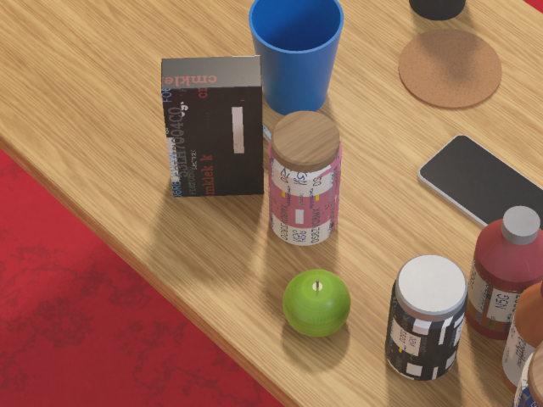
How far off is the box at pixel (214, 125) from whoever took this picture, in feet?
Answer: 4.0 feet.
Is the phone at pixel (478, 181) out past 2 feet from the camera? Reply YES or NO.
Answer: YES.
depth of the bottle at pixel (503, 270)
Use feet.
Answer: 3.7 feet.
